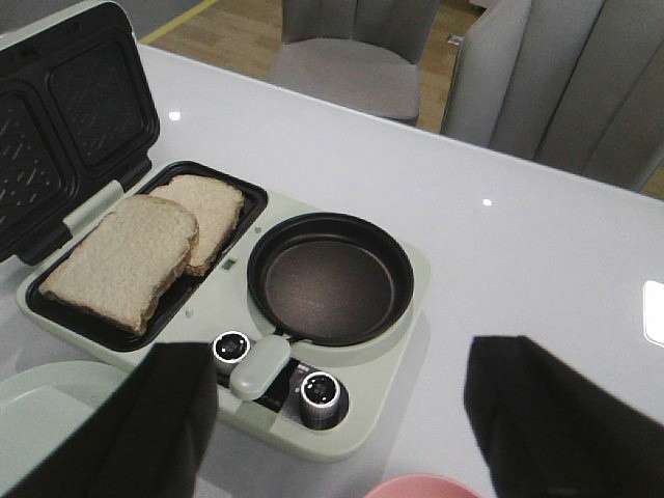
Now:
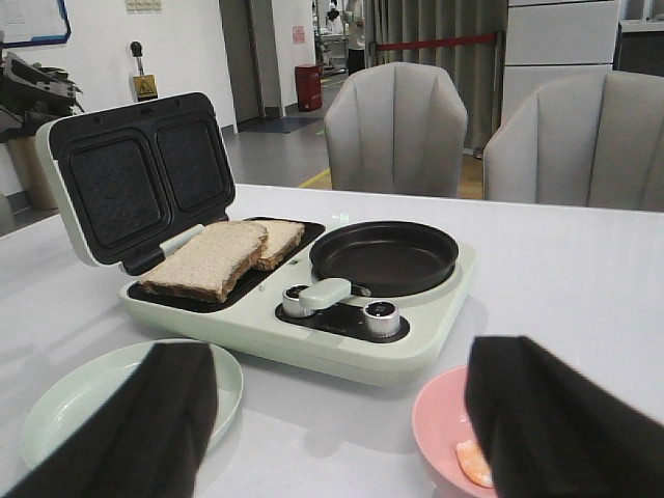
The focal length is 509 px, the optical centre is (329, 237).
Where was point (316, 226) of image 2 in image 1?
[258, 192]
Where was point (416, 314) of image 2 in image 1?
[358, 379]
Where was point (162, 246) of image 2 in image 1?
[66, 221]
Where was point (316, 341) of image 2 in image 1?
[247, 419]
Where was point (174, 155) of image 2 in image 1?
[76, 98]
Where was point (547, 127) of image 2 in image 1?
[537, 16]
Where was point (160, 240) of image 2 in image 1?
[63, 214]
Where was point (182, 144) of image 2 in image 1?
[85, 82]
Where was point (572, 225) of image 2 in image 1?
[535, 194]
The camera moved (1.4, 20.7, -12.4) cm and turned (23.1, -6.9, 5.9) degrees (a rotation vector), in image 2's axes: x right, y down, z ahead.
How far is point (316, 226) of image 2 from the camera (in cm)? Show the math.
In image 1: (258, 192)
Lens distortion: small
With the camera's turn undone = (258, 192) rotated by (-23.1, 6.9, -5.9) degrees = (325, 407)
Shift in y = 407 - 226 = 181 px
Pixels from centre = 407 - 237 = 170 px
Depth = (focal length * move down - pixels from centre * move ahead) / shift = (509 * 20.7 - 170 * (-12.4)) / 181 = (10536.3 - (-2108)) / 181 = 12644.3 / 181 = 69.9 cm
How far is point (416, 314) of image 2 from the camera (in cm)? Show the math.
In image 1: (358, 379)
Lens distortion: small
With the camera's turn undone = (358, 379) rotated by (-23.1, 6.9, -5.9) degrees = (466, 641)
Shift in y = 641 - 314 = 327 px
Pixels from centre = 641 - 237 = 404 px
Depth = (focal length * move down - pixels from centre * move ahead) / shift = (509 * 20.7 - 404 * (-12.4)) / 327 = (10536.3 - (-5009.6)) / 327 = 15545.9 / 327 = 47.5 cm
